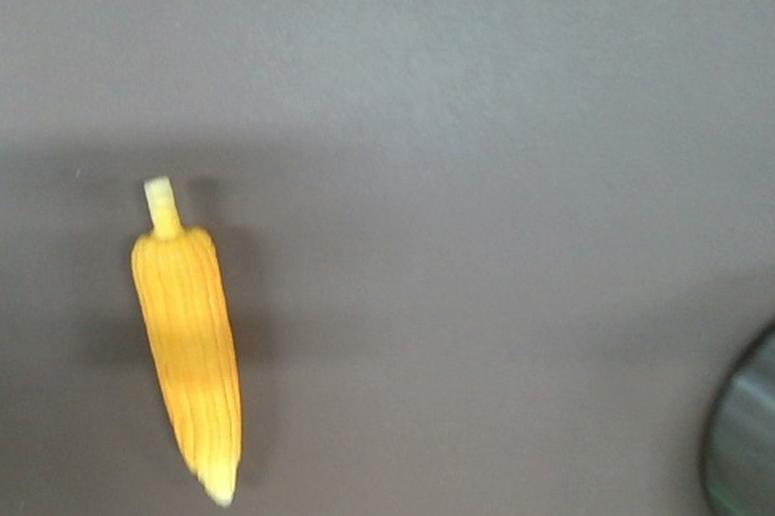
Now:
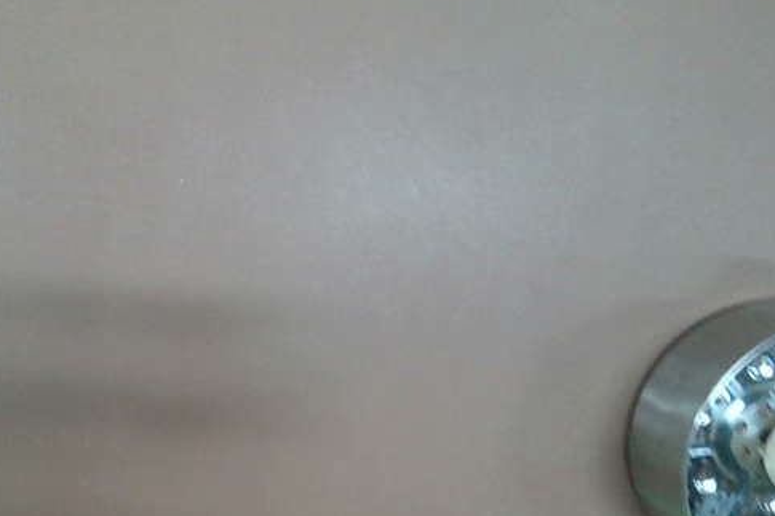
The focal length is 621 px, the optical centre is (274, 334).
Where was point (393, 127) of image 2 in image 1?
[369, 70]
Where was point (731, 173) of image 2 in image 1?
out of view
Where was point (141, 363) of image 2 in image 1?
[65, 423]
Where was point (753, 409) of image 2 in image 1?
out of view
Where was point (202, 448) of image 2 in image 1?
[159, 514]
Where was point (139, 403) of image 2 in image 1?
[73, 470]
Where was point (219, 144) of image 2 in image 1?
[119, 123]
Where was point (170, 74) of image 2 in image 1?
[30, 25]
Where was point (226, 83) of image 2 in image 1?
[113, 31]
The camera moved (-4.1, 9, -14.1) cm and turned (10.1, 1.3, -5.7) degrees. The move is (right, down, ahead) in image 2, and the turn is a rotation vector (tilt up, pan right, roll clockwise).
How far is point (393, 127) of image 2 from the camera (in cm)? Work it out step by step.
Match in image 1: (369, 70)
Lens distortion: small
Corrected for the turn = (369, 70) rotated by (-10.1, -1.3, 5.7) degrees = (369, 201)
Shift in y = 201 - 127 = 74 px
Pixels from centre = 201 - 334 = -133 px
Depth = (focal length * move down - pixels from centre * move ahead) / shift = (621 * 9 - (-133) * (-14.1)) / 74 = (5589 - 1875.3) / 74 = 3713.7 / 74 = 50.2 cm
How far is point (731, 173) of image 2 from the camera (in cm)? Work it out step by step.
Match in image 1: out of view, so can't triangulate
Depth by eye ≈ 48.3 cm
